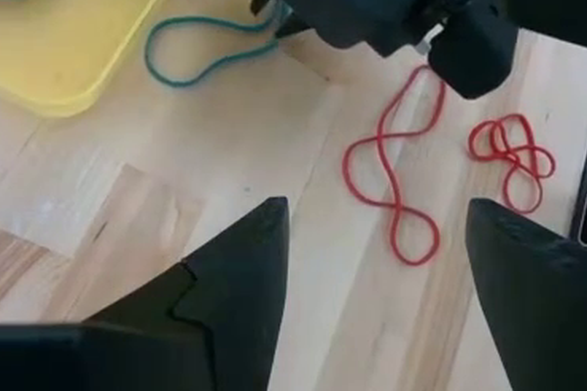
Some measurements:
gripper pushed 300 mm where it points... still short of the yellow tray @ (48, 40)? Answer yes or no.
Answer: no
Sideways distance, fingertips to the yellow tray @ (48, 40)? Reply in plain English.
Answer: The lateral offset of the yellow tray @ (48, 40) from the gripper fingertips is 142 mm left.
